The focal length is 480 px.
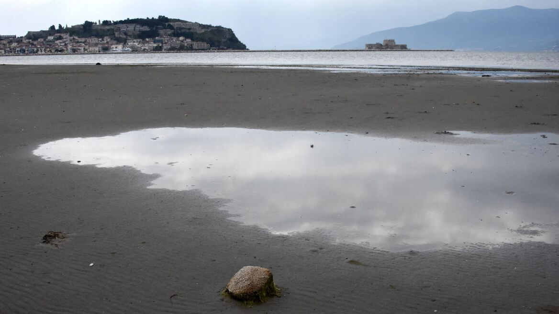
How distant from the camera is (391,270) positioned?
3947 millimetres

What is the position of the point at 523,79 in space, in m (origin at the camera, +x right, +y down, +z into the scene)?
(11.54, -3.65, 22.78)

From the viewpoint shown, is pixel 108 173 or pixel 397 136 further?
pixel 397 136

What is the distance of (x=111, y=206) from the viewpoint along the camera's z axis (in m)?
5.53

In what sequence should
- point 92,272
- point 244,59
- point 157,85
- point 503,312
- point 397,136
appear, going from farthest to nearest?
point 244,59 > point 157,85 > point 397,136 > point 92,272 > point 503,312

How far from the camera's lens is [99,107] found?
1369 centimetres

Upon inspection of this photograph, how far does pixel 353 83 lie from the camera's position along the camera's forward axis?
20609 mm

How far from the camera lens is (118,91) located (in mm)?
17500

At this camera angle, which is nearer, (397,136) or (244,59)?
(397,136)

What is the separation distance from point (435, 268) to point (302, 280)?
1.12 meters

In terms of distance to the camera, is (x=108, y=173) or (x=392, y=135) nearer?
(x=108, y=173)

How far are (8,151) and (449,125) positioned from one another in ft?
28.9

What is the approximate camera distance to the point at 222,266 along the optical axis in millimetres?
4051

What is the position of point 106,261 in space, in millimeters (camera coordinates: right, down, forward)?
(-1495, 901, 4156)

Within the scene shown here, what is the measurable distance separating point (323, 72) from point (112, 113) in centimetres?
1808

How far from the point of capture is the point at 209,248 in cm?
441

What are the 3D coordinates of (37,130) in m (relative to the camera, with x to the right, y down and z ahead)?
(-5.18, -0.57, 10.32)

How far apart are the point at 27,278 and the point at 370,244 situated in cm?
293

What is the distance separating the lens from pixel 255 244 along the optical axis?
4.49 m

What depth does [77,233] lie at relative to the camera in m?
4.73

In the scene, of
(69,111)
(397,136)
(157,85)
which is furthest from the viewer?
(157,85)

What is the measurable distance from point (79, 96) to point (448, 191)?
13359 mm

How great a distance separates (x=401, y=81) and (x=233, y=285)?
19609mm
